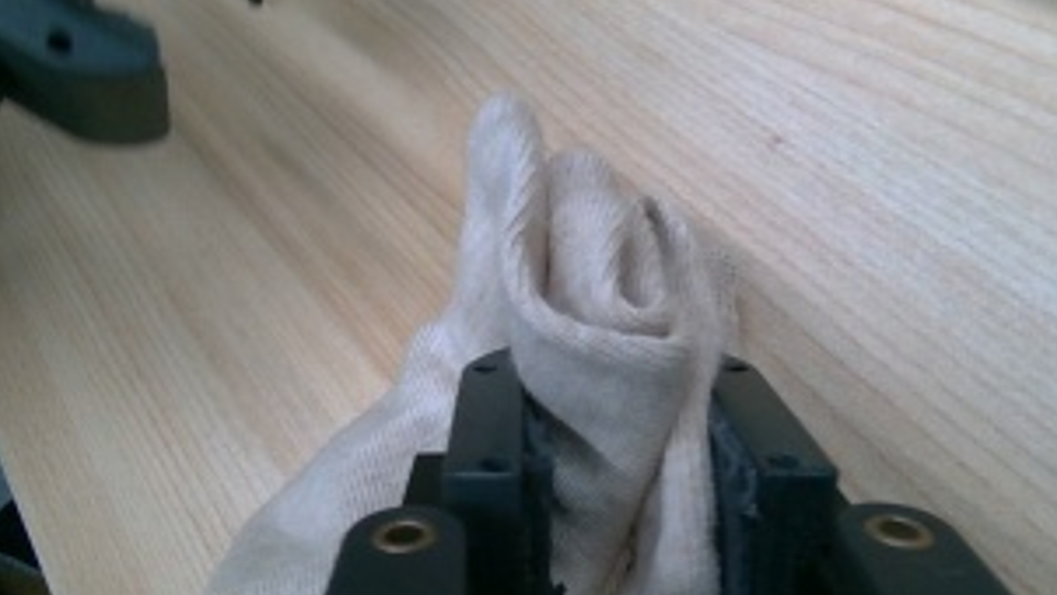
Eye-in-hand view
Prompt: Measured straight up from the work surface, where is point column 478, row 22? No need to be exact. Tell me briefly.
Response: It's 0mm up.

